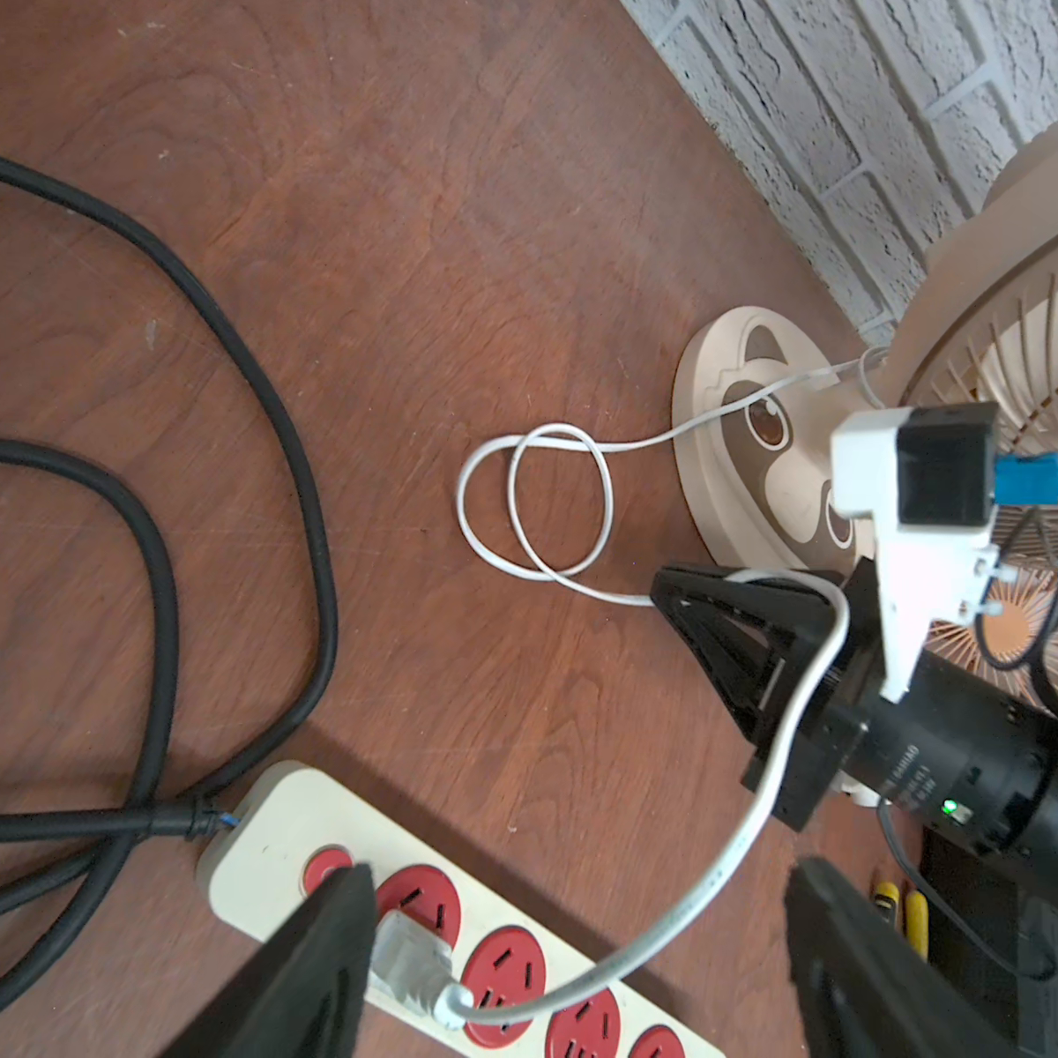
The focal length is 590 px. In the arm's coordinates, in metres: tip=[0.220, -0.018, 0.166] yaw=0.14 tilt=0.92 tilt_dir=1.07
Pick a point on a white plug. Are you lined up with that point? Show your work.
White plug: pixel (406, 962)
Where the gripper would land if lowered vertically: (340, 782)
Gap right in the image ≈ 0.016 m
Gap up in the image ≈ -0.047 m
Image right, in the arm's axes = (cos(yaw), sin(yaw)) = (cos(0.14), sin(0.14)) = (0.990, 0.140)
Image up, in the arm's axes = (-sin(yaw), cos(yaw)) = (-0.140, 0.990)
Move = gap right × image right + gap up × image up = 0.016 × (0.990, 0.140) + (-0.047) × (-0.140, 0.990) = (0.022, -0.044) m
New position = tip + move = (0.220, -0.018) + (0.022, -0.044) = (0.242, -0.062) m
Distance to move = √(0.022² + (-0.044)²) = 0.049 m
Lined up (within 0.02 m)? 0.049 ≥ 0.02, so no
